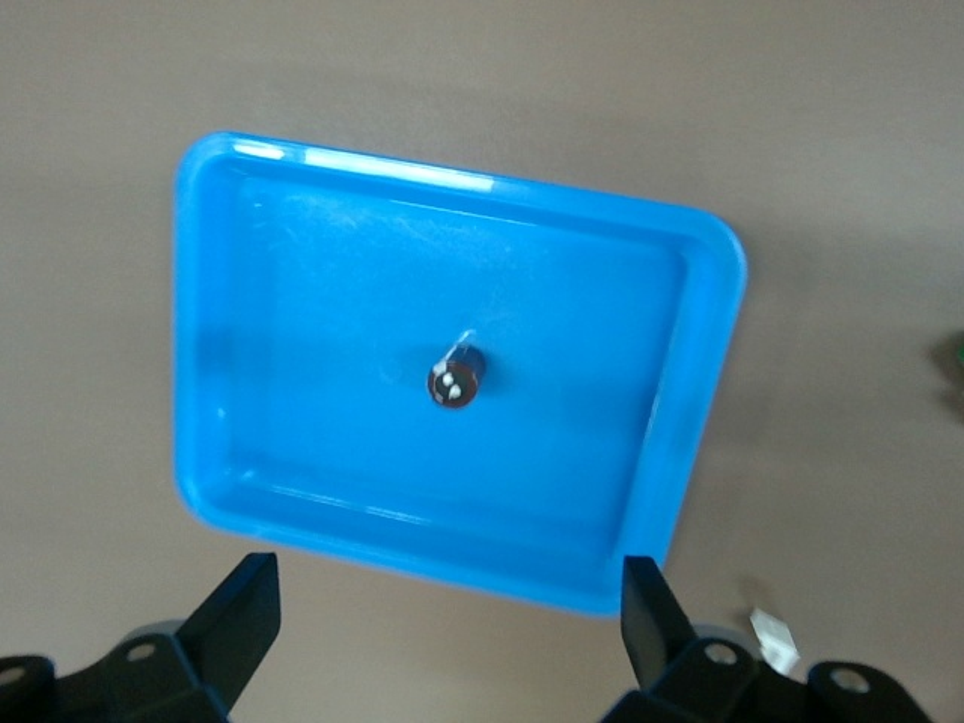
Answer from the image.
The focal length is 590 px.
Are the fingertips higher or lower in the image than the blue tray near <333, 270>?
Lower
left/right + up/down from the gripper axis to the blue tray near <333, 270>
Left 8.8cm / up 10.6cm
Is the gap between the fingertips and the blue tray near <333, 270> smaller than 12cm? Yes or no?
No
